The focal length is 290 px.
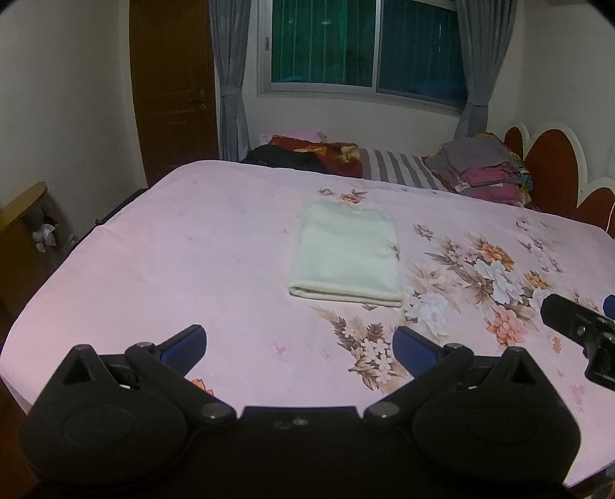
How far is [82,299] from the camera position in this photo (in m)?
0.405

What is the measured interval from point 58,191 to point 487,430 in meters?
2.235

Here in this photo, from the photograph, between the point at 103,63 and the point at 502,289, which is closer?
the point at 502,289

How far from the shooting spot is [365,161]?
1.733 m

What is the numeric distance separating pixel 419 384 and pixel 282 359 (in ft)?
0.982

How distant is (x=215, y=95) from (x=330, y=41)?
931mm

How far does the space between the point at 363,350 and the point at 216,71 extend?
6.854 feet

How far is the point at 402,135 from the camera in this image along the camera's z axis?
189.2 centimetres

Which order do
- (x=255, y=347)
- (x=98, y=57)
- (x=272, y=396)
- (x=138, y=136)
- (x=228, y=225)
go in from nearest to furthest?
(x=272, y=396) < (x=255, y=347) < (x=228, y=225) < (x=98, y=57) < (x=138, y=136)

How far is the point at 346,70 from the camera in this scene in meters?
1.711

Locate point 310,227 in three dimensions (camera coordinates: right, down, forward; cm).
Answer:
(2.2, -5.9, 54.2)

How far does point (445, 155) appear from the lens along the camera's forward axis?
66.15 inches

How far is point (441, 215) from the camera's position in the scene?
66.0 centimetres

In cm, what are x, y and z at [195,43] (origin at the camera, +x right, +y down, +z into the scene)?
(-76.7, -157.6, 155.1)

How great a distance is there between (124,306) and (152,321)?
0.070 metres

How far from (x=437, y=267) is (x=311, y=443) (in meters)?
0.521

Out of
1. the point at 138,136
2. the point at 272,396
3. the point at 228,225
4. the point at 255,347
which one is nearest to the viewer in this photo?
the point at 272,396

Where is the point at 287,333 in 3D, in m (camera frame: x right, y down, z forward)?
(-0.016, 0.104, 0.383)

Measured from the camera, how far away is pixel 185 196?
67.6 centimetres

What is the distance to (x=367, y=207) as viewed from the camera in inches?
26.15

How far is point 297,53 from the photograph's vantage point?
5.495 ft

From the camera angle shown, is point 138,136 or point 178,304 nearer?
point 178,304

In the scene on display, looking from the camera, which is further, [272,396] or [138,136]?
[138,136]
